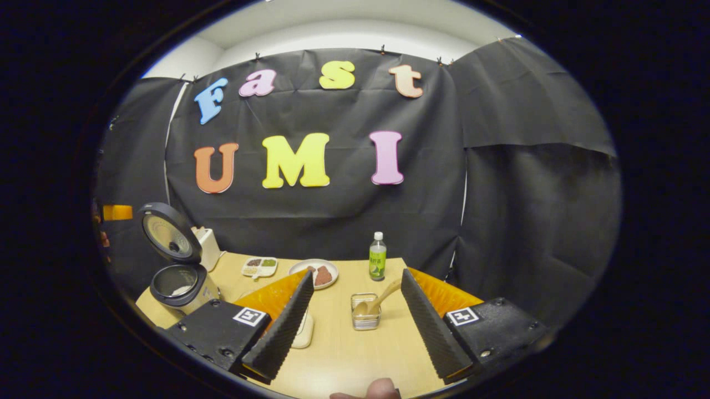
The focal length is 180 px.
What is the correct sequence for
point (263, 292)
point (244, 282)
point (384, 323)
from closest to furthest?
point (263, 292)
point (384, 323)
point (244, 282)

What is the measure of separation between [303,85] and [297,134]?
0.368 meters

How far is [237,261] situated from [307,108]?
3.228ft

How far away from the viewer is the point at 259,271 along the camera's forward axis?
0.645 meters

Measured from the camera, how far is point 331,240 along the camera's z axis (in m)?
0.948

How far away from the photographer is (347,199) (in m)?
0.916

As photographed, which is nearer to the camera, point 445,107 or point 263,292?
point 263,292

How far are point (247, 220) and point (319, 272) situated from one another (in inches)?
20.80

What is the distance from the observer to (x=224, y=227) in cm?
81.9

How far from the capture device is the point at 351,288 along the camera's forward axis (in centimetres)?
59.1

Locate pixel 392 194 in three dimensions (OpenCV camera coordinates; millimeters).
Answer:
(198, -52, 936)

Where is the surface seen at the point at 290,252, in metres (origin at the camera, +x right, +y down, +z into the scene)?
(-0.367, 0.315, 0.928)

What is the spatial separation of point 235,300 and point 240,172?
722 millimetres

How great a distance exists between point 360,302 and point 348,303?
141 mm

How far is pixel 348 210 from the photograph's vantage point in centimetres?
92.4

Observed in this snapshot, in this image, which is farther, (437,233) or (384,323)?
(437,233)

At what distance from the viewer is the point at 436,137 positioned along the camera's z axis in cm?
90.0

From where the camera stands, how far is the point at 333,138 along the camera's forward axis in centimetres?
87.5

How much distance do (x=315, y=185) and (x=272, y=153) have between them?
0.311 meters

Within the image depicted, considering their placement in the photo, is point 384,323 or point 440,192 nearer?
point 384,323

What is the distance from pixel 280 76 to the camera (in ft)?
2.451

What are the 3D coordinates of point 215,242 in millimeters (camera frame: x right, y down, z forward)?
(-721, 229, 688)

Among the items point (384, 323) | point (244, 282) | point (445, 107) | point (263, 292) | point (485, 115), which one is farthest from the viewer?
point (445, 107)
